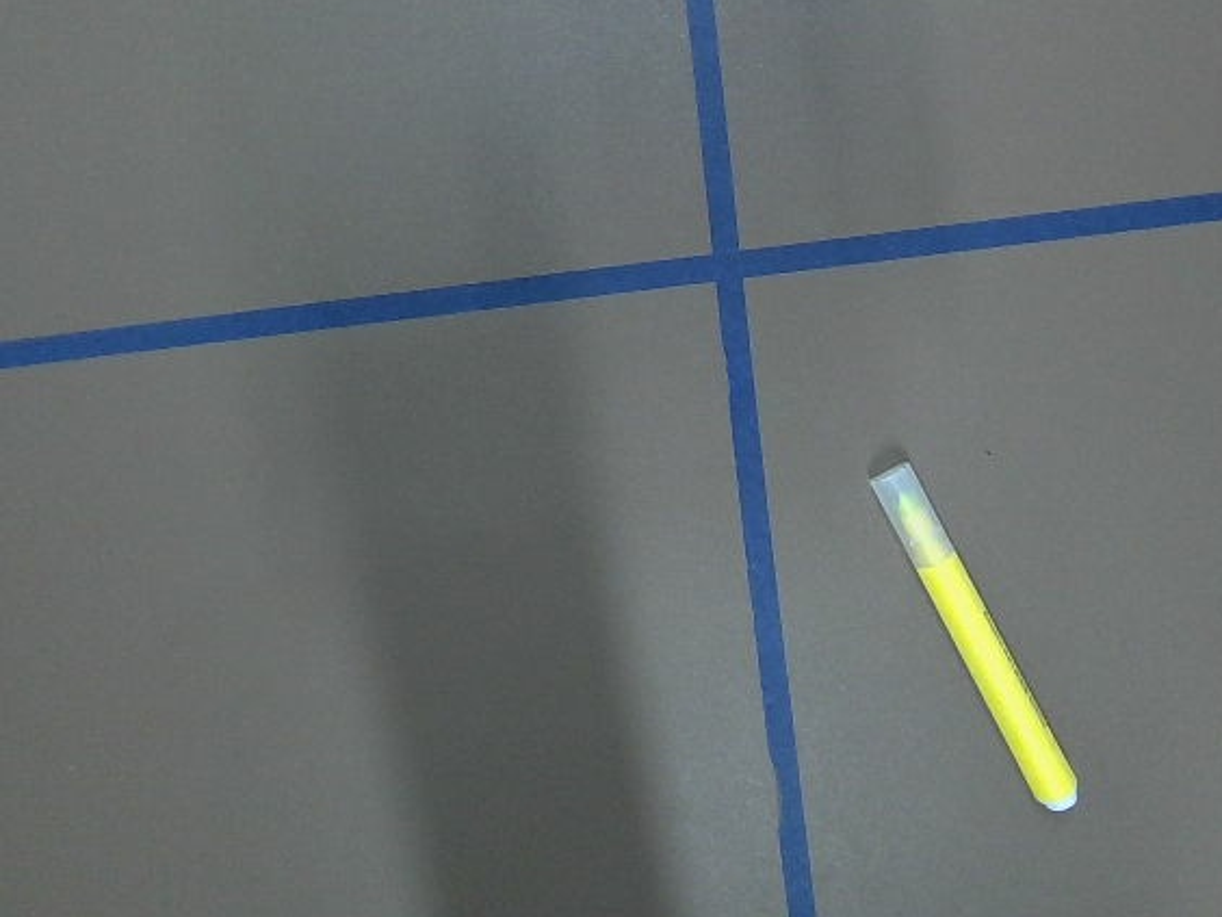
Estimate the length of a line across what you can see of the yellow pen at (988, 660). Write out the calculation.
Real span ≈ 13.7 cm
Edge pixels: (889, 469), (1066, 809)
Apparent span = sqrt((1066 - 889)^2 + (809 - 469)^2) = 383 px
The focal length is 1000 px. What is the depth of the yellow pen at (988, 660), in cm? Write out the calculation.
Depth = focal length * real span / apparent span = 1000 * 13.7 / 383 = 35.8 cm
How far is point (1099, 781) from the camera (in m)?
0.36
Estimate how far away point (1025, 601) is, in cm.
36.4
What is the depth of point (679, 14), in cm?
36.2
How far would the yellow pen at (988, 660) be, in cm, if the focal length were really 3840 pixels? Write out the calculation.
Depth = focal length * real span / apparent span = 3840 * 13.7 / 383 = 137.4 cm
